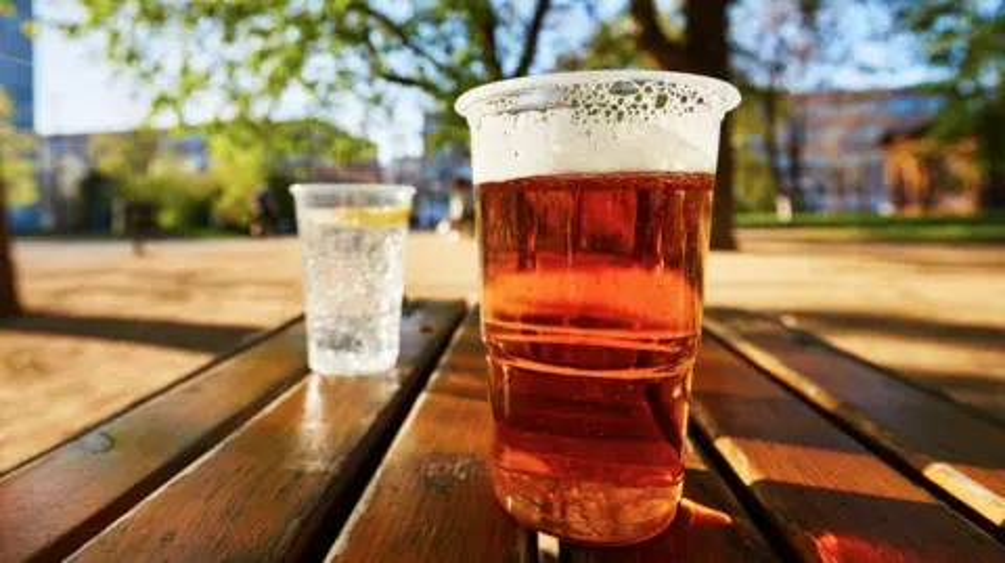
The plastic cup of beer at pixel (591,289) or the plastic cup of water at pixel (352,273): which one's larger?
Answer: the plastic cup of beer
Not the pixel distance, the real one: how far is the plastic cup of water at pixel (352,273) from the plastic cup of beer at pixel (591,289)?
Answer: 22.4cm
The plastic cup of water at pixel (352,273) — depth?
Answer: 50.0cm
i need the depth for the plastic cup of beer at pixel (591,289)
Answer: 30.7cm
